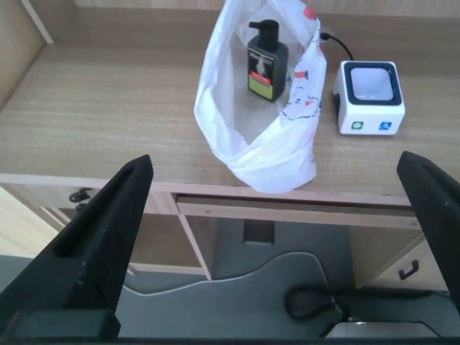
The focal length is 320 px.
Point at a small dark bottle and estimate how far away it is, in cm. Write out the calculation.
Location: (268, 52)
Endpoints: (267, 20), (269, 99)
Span in pixels = sqrt((269 - 267)^2 + (99 - 20)^2) = 79 px
True span: about 13.1 cm
Distance = focal length * true span / span in pixels = 320 * 13.1 / 79 = 53.1 cm
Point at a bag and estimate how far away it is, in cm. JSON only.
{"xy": [277, 139], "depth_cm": 39.6}
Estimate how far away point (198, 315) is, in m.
1.045
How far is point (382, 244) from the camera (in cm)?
86.5
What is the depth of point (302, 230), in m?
1.200
